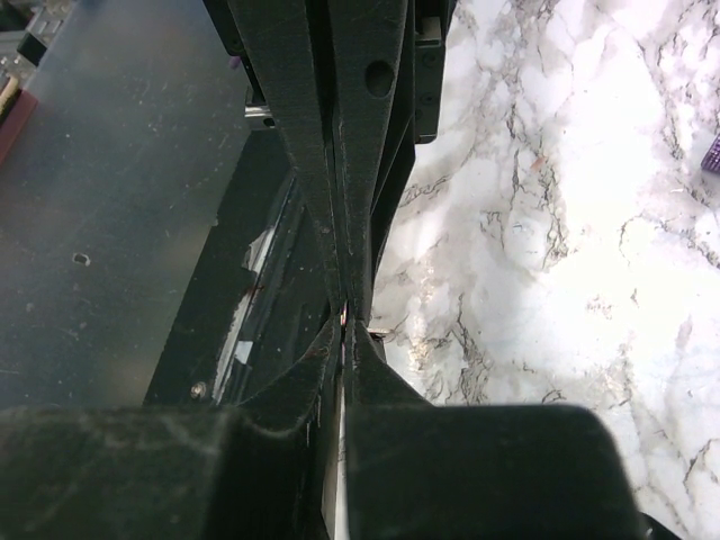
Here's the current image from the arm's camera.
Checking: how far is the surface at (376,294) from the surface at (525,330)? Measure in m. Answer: roughly 0.099 m
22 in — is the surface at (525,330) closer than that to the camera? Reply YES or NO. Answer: YES
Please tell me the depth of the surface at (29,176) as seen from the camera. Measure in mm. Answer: roughly 485 mm
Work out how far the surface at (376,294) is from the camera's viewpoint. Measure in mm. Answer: roughly 303 mm
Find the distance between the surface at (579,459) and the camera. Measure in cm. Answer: roughly 3.1 cm
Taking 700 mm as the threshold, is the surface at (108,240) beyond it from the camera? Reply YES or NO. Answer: NO
